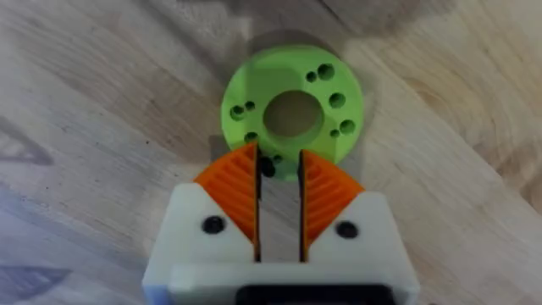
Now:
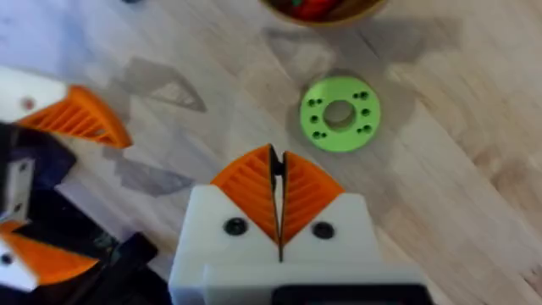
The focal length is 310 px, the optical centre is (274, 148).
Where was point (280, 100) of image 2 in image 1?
[183, 124]
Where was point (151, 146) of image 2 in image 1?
out of view
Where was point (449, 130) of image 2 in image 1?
[462, 132]
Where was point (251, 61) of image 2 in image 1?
[109, 61]
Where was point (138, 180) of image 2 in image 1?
out of view
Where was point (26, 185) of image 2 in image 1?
out of view
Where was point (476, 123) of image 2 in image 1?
[502, 115]
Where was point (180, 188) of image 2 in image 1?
[49, 285]
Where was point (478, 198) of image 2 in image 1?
[504, 218]
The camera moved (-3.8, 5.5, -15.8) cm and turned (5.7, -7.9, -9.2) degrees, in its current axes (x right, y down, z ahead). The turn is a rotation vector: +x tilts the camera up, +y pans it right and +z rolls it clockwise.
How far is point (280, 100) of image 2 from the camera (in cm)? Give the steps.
Same point in image 1: (183, 124)
Lens distortion: small
Without the rotation = (183, 124) rotated by (-5.7, 7.9, 9.2) degrees = (230, 145)
Shift in x = 230 - 280 = -50 px
Pixels from centre = 230 - 274 = -44 px
Depth = (focal length * move right - pixels from centre * move ahead) / shift = (310 * (-3.8) - (-44) * (-15.8)) / (-50) = (-1178 - 695.2) / (-50) = -1873.2 / (-50) = 37.5 cm
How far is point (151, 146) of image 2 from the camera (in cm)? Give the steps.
Same point in image 1: out of view, so can't triangulate
Depth ≈ 41.3 cm
